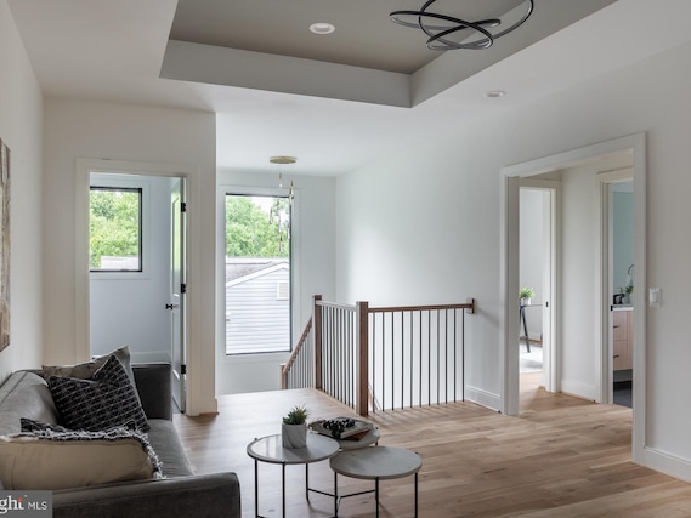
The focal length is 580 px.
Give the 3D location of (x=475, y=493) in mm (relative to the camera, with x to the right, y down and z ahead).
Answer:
(722, 1302, 3205)

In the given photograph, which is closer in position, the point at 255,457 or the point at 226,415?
the point at 255,457

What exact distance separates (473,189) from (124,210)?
459cm

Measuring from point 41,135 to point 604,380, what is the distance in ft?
17.0

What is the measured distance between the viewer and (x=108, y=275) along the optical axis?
737 centimetres

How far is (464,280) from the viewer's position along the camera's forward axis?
17.9 feet

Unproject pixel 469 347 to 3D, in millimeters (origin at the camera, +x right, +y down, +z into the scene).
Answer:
(1158, 828, 5388)

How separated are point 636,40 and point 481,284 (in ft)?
8.02

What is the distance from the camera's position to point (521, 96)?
14.4ft

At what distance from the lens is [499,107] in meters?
4.70

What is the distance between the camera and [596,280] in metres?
5.39

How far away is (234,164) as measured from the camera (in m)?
7.36

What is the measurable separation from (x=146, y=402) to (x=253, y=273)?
476cm

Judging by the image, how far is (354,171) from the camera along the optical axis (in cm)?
784

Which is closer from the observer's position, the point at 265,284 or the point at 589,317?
the point at 589,317

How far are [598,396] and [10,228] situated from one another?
192 inches

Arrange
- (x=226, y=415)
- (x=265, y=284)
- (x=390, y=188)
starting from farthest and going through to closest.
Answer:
(x=265, y=284) > (x=390, y=188) > (x=226, y=415)

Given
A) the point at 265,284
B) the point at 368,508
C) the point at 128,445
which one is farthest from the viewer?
the point at 265,284

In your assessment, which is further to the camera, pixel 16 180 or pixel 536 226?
pixel 536 226

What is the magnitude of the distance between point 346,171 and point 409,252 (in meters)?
2.01

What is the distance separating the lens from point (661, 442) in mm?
3536

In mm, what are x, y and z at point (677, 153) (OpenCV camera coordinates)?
(1985, -633, 3428)

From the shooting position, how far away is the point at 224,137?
230 inches
